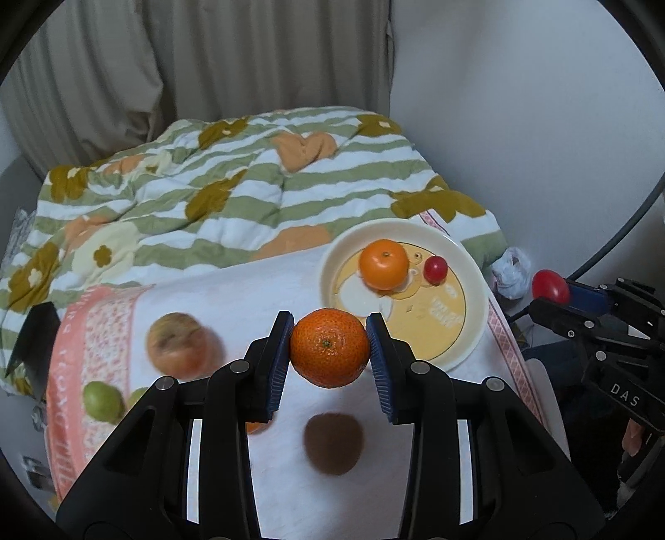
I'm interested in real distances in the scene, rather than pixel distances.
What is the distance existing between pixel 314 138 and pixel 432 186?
43.2cm

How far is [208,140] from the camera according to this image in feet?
2.914

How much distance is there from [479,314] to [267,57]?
4.227 ft

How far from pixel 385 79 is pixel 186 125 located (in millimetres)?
993

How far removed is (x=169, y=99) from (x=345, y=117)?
0.871m

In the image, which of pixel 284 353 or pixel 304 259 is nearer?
pixel 284 353

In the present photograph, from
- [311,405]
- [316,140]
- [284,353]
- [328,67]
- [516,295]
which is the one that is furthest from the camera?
[328,67]

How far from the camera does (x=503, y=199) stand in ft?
2.208

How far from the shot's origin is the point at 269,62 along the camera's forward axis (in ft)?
3.085

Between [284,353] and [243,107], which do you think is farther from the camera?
[243,107]

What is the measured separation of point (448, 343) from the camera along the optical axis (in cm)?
25.2

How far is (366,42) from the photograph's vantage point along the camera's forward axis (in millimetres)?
953

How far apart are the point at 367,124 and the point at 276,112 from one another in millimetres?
445

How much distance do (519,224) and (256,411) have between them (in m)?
0.841

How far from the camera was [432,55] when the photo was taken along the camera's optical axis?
0.715m

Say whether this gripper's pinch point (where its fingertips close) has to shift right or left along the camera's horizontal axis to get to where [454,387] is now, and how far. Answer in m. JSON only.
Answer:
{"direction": "right", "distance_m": 0.040}

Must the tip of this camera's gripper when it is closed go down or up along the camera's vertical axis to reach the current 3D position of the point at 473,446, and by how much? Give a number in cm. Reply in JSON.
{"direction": "down", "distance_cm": 2.2}

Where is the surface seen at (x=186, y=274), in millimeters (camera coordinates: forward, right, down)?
(488, -311, 43)

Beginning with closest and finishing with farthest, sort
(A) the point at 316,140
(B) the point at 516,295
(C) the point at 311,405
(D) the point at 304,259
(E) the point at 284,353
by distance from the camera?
(E) the point at 284,353, (C) the point at 311,405, (D) the point at 304,259, (B) the point at 516,295, (A) the point at 316,140

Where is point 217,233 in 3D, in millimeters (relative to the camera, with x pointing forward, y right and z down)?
(541, -258, -47)

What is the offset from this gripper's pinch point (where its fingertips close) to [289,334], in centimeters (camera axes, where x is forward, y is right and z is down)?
(-2.7, -1.7, -0.1)

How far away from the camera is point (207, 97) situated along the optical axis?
100.4 cm

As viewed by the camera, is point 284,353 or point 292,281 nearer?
point 284,353

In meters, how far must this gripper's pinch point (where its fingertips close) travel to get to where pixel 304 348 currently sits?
0.036

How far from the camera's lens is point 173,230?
60.9cm

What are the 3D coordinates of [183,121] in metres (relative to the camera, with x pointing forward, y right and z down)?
(0.972, -0.718, -0.648)

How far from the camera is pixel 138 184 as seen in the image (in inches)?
26.78
